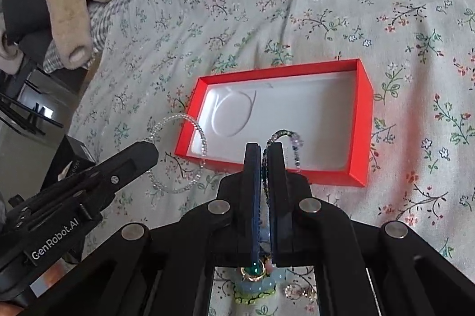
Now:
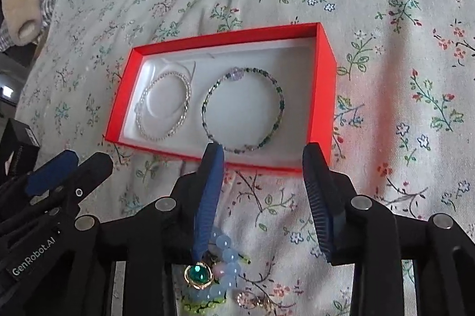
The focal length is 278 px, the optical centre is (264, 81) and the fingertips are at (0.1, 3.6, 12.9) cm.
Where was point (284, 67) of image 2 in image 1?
[330, 95]
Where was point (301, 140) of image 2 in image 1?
[345, 155]
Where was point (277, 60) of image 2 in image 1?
[324, 89]
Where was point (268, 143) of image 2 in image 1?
[317, 157]
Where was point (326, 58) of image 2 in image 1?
[364, 88]
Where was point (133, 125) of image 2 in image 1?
[199, 145]
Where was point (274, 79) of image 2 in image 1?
[322, 104]
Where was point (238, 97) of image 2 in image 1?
[291, 119]
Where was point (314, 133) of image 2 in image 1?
[355, 149]
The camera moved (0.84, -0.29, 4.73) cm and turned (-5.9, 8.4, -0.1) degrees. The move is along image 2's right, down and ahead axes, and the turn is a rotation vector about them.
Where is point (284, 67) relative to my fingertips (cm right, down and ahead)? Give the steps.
Same point in image 1: (330, 95)
Lens distortion: small
Corrected for the turn = (330, 95) rotated by (5.9, -8.4, 0.1) degrees = (288, 66)
Disparity in x = 288 - 284 = 4 px, too small to triangulate
Depth ≈ 18.6 cm
Right of the camera = (x - centre x) × depth / focal length = (284 - 264) × 18.6 / 278 = 1.3 cm
Down from the camera = (y - centre y) × depth / focal length = (67 - 81) × 18.6 / 278 = -0.9 cm
From the fingertips = (right, down, depth) - fingertips = (1.3, -0.9, 18.6) - (0.1, 3.6, 12.9) = (1.2, -4.5, 5.7) cm
Would the fingertips close on that exact spot? no
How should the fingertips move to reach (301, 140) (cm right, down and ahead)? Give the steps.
Same point in image 1: (345, 155)
Lens distortion: too large to triangulate
Depth ≈ 15.8 cm
Right of the camera = (x - centre x) × depth / focal length = (301 - 264) × 15.8 / 278 = 2.1 cm
Down from the camera = (y - centre y) × depth / focal length = (140 - 81) × 15.8 / 278 = 3.4 cm
From the fingertips = (right, down, depth) - fingertips = (2.1, 3.4, 15.8) - (0.1, 3.6, 12.9) = (2.0, -0.2, 2.9) cm
Would the fingertips close on that exact spot? no
